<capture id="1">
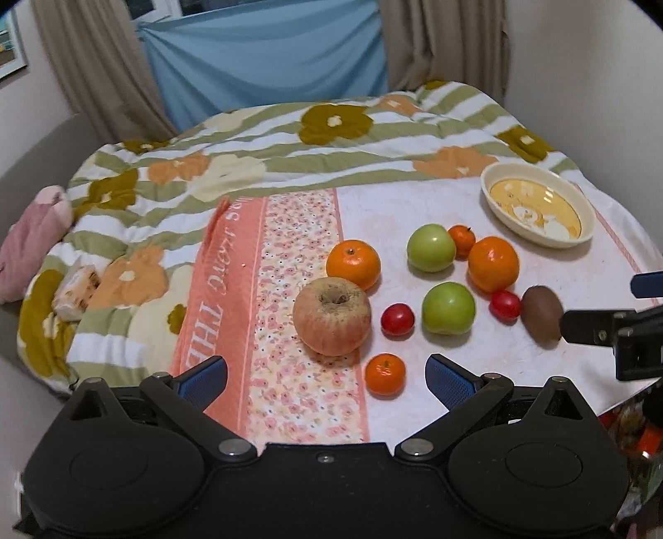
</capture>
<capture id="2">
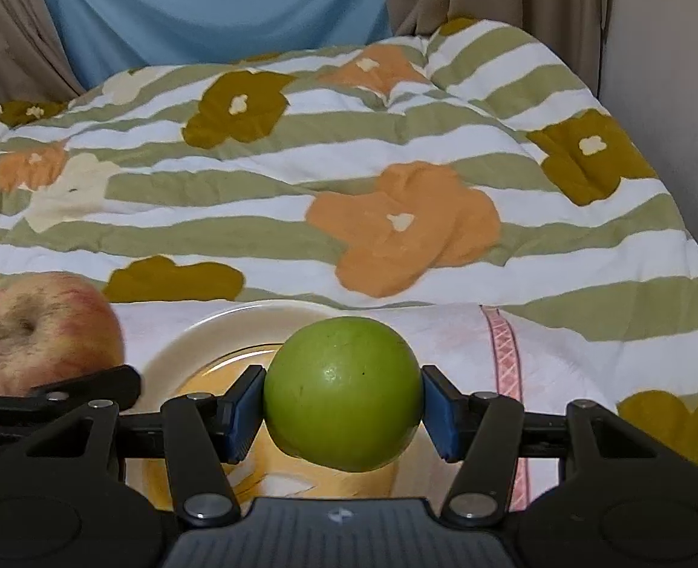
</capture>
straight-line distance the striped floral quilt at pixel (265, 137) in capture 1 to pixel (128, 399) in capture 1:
107.1 cm
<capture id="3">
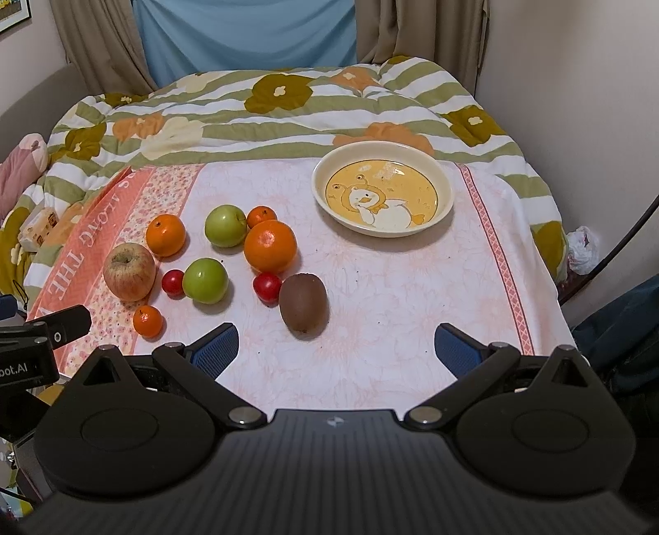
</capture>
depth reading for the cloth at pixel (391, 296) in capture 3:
33.8 cm
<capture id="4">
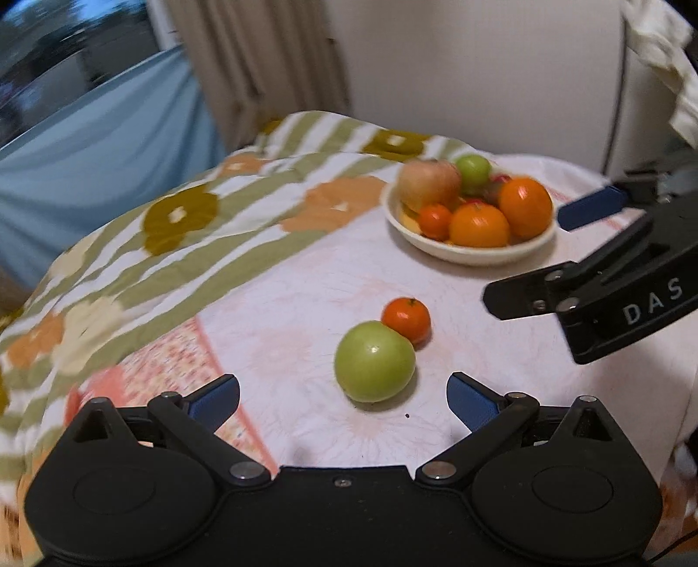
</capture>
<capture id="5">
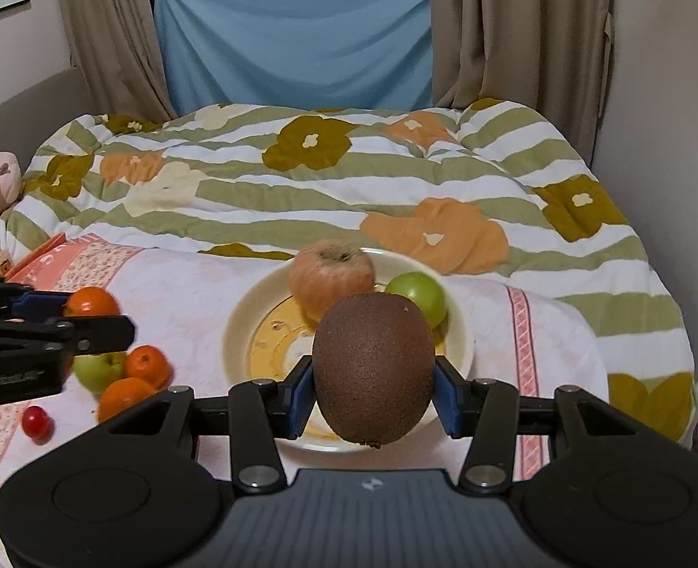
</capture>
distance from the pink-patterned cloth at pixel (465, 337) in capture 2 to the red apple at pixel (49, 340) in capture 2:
25.2 cm
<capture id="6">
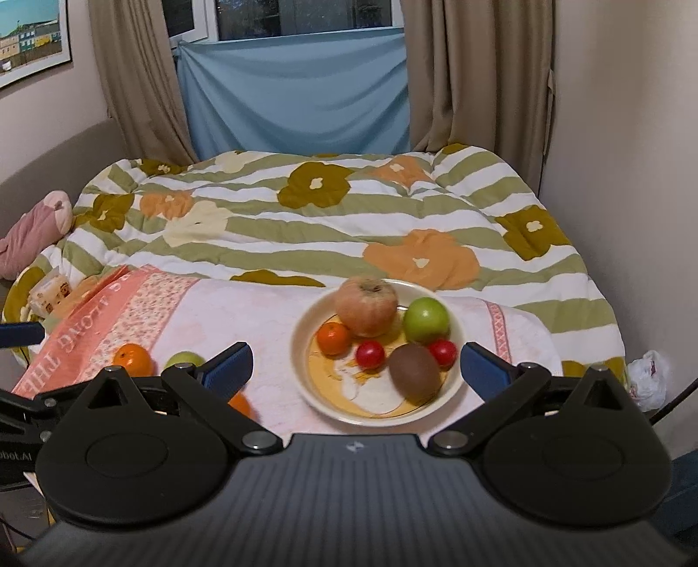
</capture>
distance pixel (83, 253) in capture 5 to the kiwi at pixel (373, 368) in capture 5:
51.6 cm
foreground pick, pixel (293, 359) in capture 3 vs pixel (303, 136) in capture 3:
pixel (293, 359) in capture 3
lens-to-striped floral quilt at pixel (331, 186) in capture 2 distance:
71.1 cm
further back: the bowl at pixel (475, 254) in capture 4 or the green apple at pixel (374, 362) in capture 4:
the bowl
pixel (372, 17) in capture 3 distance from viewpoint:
103.5 cm
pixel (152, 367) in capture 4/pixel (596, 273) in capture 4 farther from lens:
pixel (152, 367) in capture 4
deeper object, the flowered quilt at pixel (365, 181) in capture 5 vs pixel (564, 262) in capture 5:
the flowered quilt at pixel (365, 181) in capture 5
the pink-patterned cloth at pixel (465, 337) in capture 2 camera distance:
30.3 cm
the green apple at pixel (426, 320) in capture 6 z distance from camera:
34.2 cm
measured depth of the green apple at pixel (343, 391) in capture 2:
11.5 cm
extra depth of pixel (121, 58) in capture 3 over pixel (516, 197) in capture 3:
63.7 cm
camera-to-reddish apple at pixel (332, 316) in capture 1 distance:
25.1 cm
